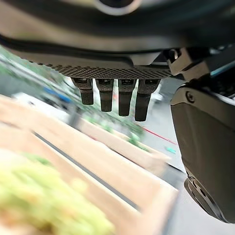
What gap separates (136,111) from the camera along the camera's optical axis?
0.172 m

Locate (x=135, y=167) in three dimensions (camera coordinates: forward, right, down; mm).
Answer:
(299, 38, 102)

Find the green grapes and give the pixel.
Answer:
[46, 205]

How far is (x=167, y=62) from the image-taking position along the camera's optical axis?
6.5cm

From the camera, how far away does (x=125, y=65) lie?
63 millimetres

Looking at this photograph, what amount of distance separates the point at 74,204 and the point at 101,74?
208 mm

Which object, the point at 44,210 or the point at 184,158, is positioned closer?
the point at 184,158

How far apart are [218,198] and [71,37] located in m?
0.090

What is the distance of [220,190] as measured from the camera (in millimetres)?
66

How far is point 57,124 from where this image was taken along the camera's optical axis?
1.419 feet

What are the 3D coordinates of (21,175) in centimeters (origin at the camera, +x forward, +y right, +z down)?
(23.0, -15.2, 9.2)

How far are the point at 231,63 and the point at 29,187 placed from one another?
0.865ft

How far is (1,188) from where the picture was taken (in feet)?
0.701

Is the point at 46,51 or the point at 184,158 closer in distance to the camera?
the point at 46,51

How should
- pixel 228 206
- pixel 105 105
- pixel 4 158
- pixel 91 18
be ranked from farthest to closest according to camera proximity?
pixel 4 158, pixel 105 105, pixel 228 206, pixel 91 18

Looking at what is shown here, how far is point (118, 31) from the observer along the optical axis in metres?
0.046

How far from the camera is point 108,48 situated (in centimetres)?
5.3

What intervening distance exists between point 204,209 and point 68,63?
0.109 m
